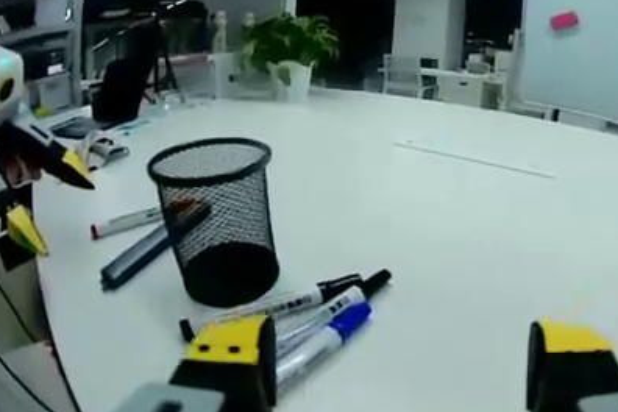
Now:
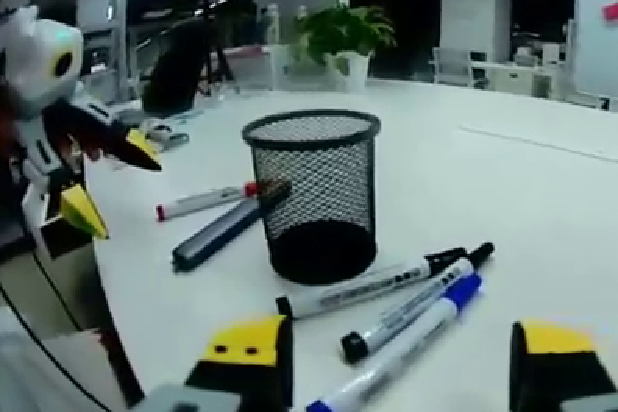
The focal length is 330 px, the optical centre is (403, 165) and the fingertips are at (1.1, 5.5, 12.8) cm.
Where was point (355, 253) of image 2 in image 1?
[258, 276]
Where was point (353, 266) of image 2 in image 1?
[255, 288]
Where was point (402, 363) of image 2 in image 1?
[281, 388]
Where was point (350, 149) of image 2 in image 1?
[244, 180]
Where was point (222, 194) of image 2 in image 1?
[148, 214]
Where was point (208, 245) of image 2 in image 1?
[130, 266]
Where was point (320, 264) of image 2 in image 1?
[226, 287]
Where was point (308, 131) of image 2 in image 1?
[207, 163]
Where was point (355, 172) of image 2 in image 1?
[250, 201]
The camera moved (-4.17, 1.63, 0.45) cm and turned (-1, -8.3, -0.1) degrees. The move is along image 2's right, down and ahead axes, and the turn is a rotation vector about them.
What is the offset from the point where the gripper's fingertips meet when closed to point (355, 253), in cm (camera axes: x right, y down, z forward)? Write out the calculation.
In image 1: (258, 276)
Lens distortion: too large to triangulate
Estimated depth ≈ 20.9 cm
Right of the camera ≈ -3.2 cm
Down from the camera ≈ 5.8 cm
Offset = (right, down, depth) - fingertips = (-3.2, 5.8, 20.9) - (1.1, 5.5, 12.8) = (-4.3, 0.3, 8.1) cm
Between the fingers? no
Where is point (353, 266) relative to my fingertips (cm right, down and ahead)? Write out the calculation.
In image 1: (255, 288)
Lens distortion: too large to triangulate
Estimated depth ≈ 21.0 cm
Right of the camera ≈ -3.4 cm
Down from the camera ≈ 6.7 cm
Offset = (right, down, depth) - fingertips = (-3.4, 6.7, 21.0) - (1.1, 5.5, 12.8) = (-4.5, 1.2, 8.2) cm
Between the fingers? no
